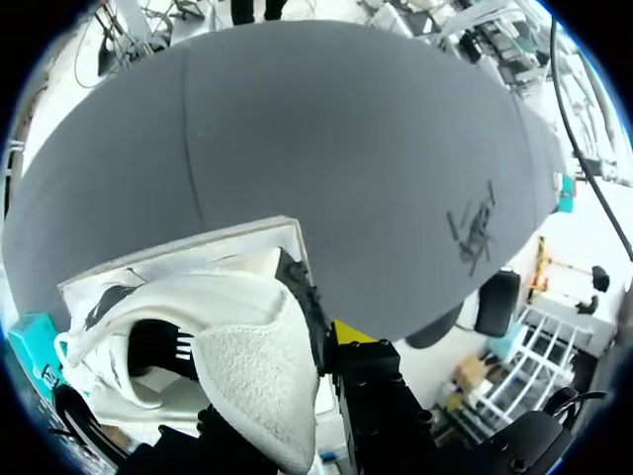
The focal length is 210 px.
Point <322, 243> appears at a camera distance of 0.303 meters.
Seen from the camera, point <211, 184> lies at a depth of 0.248 meters.
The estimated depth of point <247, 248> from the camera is 0.185 meters.
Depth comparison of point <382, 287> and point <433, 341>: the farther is point <433, 341>.
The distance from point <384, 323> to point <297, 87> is 0.433 meters.
